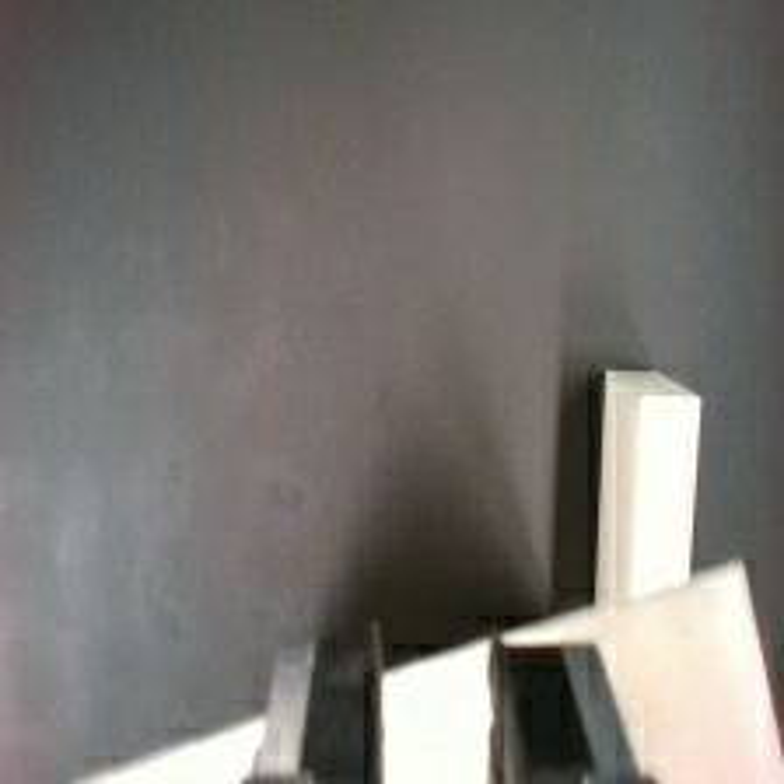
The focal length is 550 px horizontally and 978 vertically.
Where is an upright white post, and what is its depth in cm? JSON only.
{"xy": [649, 484], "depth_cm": 19.0}
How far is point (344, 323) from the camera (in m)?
0.210
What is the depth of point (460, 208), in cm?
20.8
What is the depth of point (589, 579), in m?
0.224
